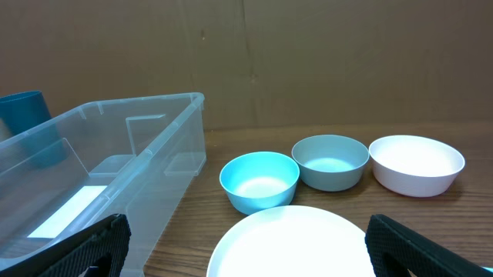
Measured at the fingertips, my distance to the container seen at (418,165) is 41.9 centimetres.
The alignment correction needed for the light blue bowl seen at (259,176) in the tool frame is 2.4 centimetres right and 17.2 centimetres down.
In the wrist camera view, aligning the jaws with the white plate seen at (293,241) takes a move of 6.1 centimetres right and 17.5 centimetres down.
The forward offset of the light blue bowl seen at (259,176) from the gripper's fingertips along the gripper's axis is 29.8 centimetres.
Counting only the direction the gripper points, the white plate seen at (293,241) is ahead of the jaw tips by 15.7 centimetres.
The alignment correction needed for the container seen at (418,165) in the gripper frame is 28.1 centimetres right and 13.7 centimetres down.
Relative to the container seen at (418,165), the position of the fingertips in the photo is lower.
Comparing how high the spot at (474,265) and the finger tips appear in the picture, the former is lower.
